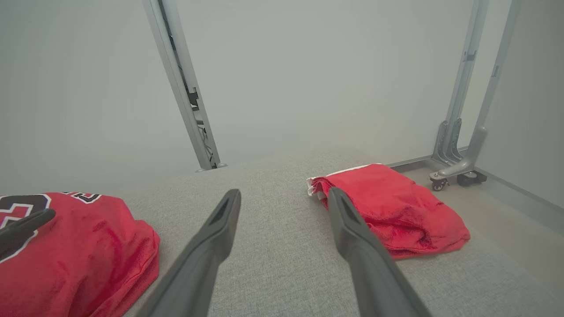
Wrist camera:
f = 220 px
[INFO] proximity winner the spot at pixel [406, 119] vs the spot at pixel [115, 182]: the spot at pixel [115, 182]
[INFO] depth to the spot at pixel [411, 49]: 73.7 centimetres
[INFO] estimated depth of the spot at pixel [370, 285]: 6.3 centimetres
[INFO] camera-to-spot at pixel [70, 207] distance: 20.7 centimetres
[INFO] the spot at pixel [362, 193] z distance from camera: 25.5 centimetres
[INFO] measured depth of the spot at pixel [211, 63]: 63.4 centimetres
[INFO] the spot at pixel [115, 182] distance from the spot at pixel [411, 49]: 110.5 centimetres
